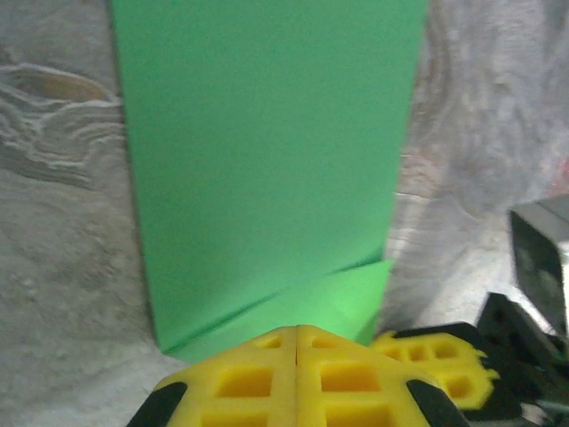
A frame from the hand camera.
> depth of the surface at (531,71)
21.6 centimetres.
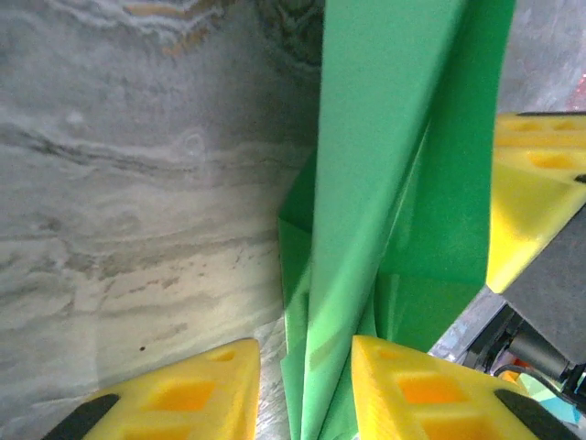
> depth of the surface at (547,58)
15.3 centimetres.
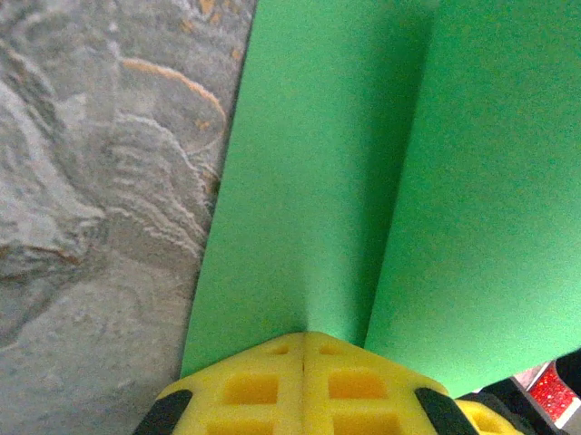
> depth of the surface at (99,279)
5.4 centimetres.
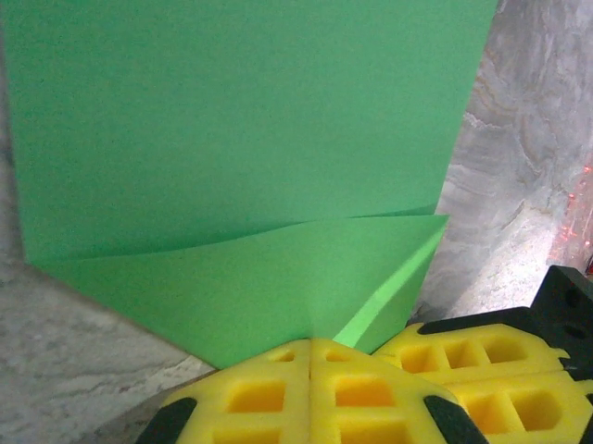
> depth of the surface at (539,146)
16.7 centimetres.
